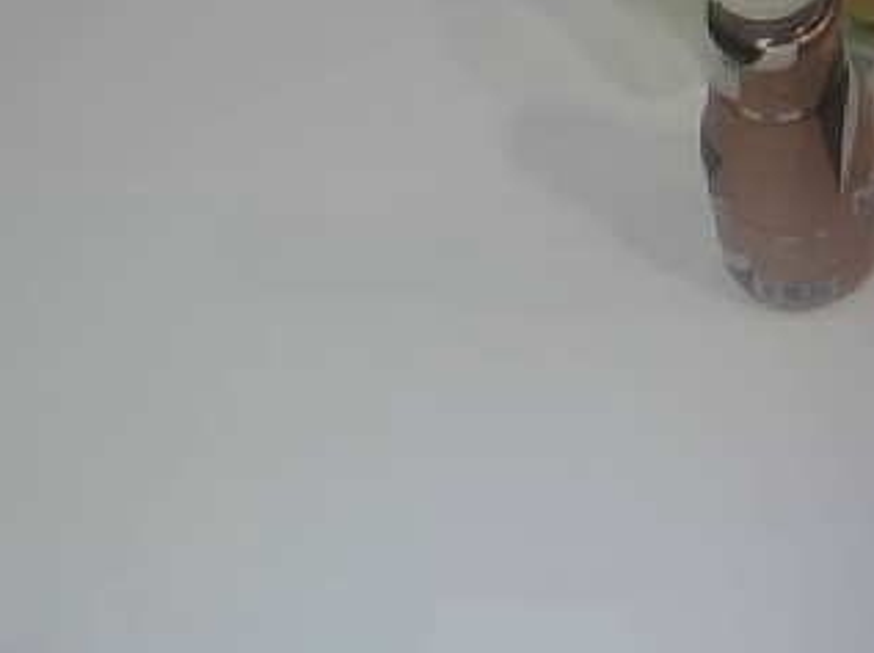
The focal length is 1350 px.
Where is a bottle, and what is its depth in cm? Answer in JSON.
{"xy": [792, 136], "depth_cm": 40.0}
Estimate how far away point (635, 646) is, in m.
0.460
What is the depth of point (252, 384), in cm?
52.8
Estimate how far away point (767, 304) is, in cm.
49.0
